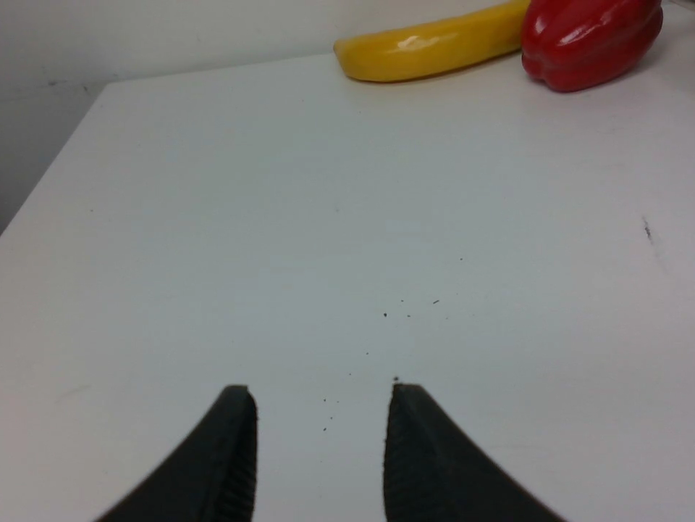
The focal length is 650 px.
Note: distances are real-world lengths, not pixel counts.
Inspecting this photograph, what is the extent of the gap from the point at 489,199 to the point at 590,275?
0.075 metres

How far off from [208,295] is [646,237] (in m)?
0.223

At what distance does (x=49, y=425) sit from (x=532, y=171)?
11.38 inches

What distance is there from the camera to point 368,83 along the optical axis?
492 mm

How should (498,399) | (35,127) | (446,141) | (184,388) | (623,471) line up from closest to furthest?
1. (623,471)
2. (498,399)
3. (184,388)
4. (446,141)
5. (35,127)

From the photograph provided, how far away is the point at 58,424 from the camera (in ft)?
0.966

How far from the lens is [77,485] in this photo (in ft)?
0.884

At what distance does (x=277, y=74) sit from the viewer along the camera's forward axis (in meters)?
0.527

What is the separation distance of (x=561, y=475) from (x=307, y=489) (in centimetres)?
9.5

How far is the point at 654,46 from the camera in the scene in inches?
18.48

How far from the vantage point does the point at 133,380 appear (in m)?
0.309

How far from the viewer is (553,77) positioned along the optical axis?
0.433 metres

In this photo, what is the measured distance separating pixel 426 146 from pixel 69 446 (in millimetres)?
270

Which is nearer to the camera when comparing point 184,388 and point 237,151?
point 184,388

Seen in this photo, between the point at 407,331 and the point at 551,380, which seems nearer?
the point at 551,380

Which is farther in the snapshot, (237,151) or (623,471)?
(237,151)

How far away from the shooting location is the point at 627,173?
14.63 inches

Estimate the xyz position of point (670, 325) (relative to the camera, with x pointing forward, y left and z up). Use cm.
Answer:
(29.1, -13.8, -2.8)

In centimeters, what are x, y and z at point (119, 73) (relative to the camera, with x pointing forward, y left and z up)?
(56.0, 19.7, 16.2)

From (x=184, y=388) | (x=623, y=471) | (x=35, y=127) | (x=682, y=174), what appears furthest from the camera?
(x=35, y=127)

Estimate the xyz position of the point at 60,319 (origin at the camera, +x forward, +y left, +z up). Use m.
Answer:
(0.347, 0.156, -0.032)

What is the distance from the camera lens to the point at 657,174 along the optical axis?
36.7cm
